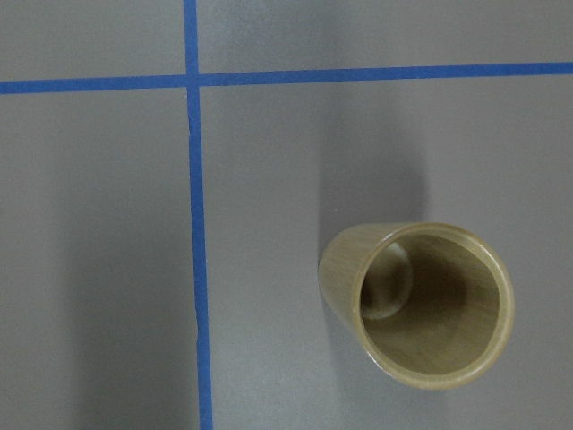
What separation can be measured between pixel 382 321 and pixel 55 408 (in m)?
0.264

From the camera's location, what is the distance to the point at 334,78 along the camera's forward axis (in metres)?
0.336

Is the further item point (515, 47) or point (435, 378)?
point (515, 47)

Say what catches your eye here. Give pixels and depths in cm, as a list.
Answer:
- tan cup [420,304]: 30.1 cm

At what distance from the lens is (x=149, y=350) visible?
0.326 m

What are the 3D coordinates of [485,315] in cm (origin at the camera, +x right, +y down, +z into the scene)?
(9.8, 5.1, 20.5)

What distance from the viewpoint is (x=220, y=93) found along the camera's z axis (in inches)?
13.06

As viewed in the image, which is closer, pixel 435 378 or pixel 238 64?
pixel 435 378

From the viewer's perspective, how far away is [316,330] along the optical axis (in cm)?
33.1

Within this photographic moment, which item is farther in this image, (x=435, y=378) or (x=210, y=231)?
(x=210, y=231)

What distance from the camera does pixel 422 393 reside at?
1.095 feet

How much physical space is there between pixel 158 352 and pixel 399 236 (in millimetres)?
228

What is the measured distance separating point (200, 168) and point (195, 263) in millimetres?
76

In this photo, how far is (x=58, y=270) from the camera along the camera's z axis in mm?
324

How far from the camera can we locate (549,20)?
34.4 centimetres

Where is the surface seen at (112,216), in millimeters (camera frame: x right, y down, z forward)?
(-138, 2, 327)

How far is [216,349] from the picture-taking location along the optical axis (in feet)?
1.076

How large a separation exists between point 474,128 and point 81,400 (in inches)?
15.07
